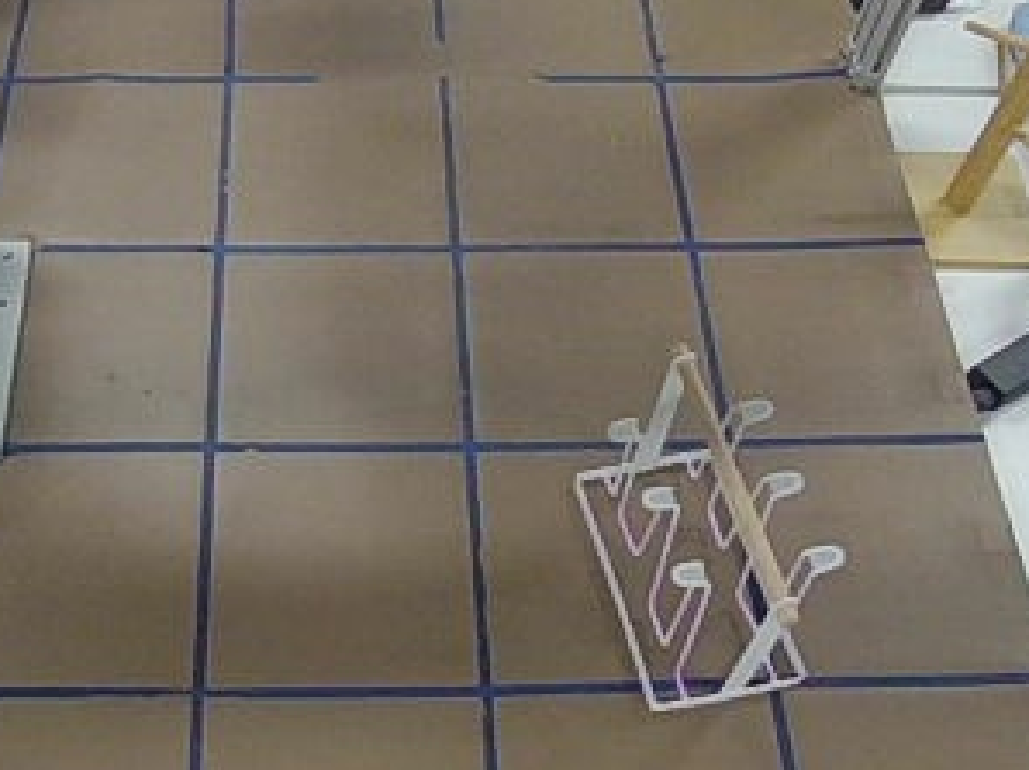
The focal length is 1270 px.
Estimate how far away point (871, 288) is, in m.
1.267
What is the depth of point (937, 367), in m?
1.220
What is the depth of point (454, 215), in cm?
131.9
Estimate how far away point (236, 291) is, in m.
1.269
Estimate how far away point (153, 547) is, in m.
1.132
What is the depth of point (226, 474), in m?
1.169
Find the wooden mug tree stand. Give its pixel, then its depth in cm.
(992, 201), 140.2 cm
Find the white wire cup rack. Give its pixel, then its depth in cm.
(685, 530), 113.6 cm
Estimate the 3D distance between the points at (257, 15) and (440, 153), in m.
0.295
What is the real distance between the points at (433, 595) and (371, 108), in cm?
59.2
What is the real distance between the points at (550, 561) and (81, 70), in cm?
77.8
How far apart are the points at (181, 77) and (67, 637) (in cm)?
68.2
